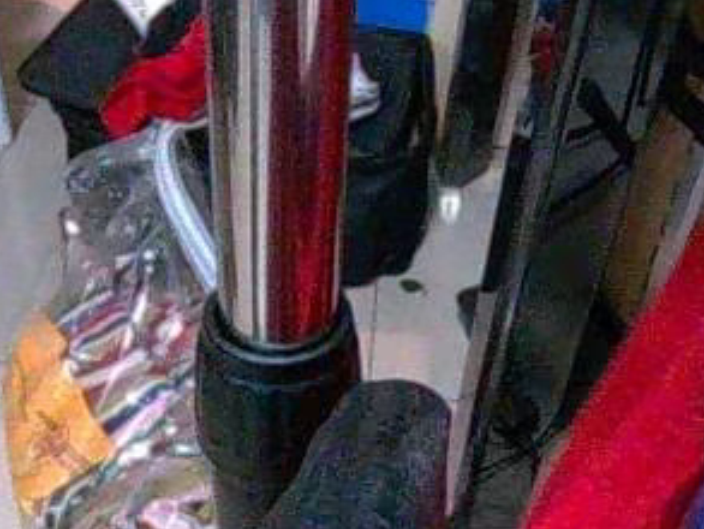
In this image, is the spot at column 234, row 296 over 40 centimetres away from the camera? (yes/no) No.
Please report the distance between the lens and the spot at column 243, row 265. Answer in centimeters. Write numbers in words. Seventeen centimetres.
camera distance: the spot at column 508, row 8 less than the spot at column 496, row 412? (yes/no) No.
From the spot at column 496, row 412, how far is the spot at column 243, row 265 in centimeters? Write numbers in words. Seventy-five centimetres.
